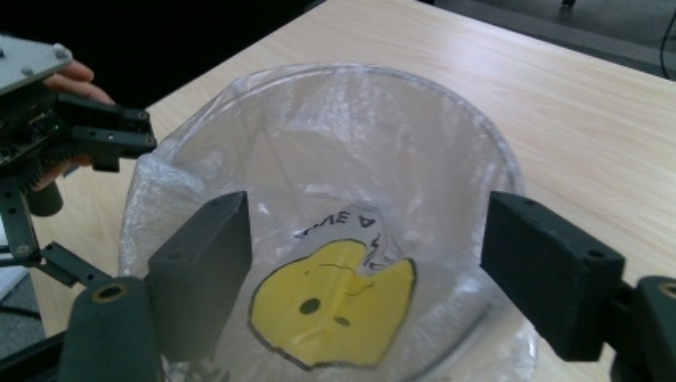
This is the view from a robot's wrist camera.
Say whether the spot at pixel column 665, row 120 sits closer to the lens than the spot at pixel column 74, row 142 does. Return JSON. Answer: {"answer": false}
Now determine: the spot at pixel column 165, row 128 or the spot at pixel column 584, row 88, which is farther from the camera? Return JSON. Answer: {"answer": "spot at pixel column 165, row 128"}
Work out how far the spot at pixel column 193, row 231 is from the camera's viewpoint. (in mm) Return JSON. Answer: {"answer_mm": 78}
Guess how far the spot at pixel column 206, row 118 is from the lens. (in mm) Return JSON. Answer: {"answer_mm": 181}
what depth is the spot at pixel column 335, row 74 at
(in mm) Return JSON. Answer: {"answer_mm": 187}
